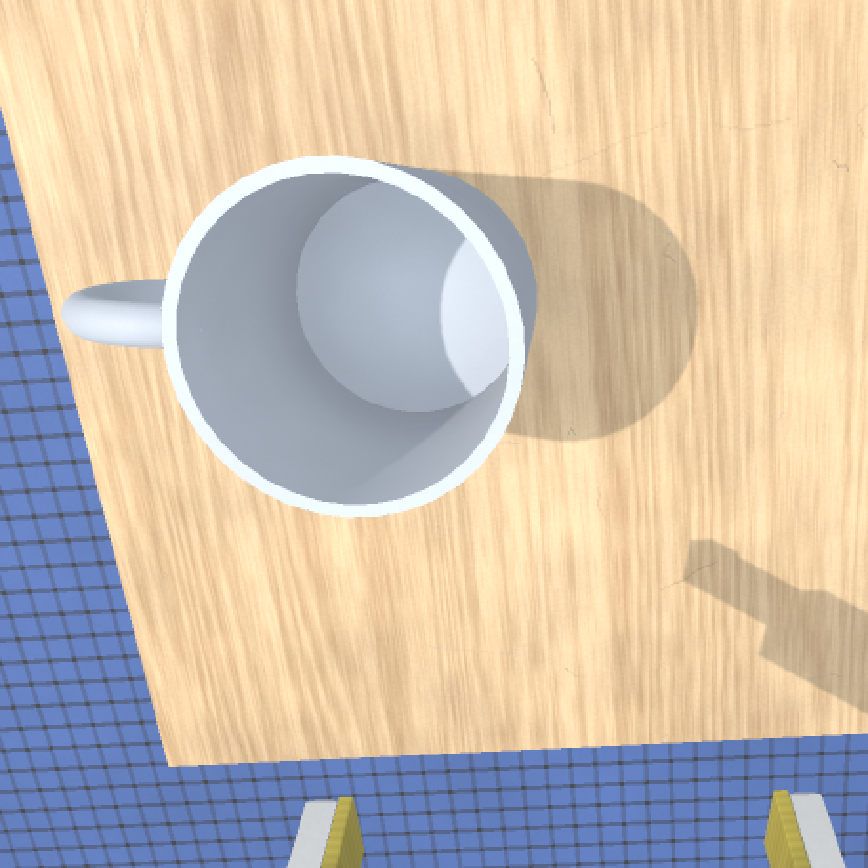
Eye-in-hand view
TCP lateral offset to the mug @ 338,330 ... 6.4 cm left
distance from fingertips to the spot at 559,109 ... 18.0 cm
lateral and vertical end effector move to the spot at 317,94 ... 6.5 cm left and 8.9 cm up
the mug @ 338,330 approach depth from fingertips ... 14.2 cm
